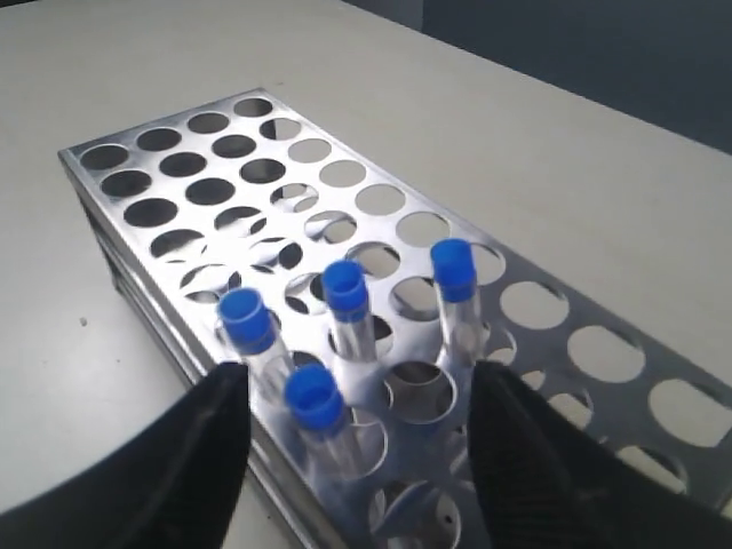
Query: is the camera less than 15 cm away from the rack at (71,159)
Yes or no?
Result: no
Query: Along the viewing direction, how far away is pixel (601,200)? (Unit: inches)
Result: The z-distance from the camera to pixel (601,200) is 15 in.
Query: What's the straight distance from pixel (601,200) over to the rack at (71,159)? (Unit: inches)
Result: As the crow flies, pixel (601,200) to the rack at (71,159) is 12 in.
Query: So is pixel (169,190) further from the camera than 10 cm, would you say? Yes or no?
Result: yes
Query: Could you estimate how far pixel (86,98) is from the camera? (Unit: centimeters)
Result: From the viewpoint of this photo, pixel (86,98) is 50 cm away.
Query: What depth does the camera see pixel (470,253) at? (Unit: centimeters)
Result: The distance from the camera to pixel (470,253) is 15 cm.
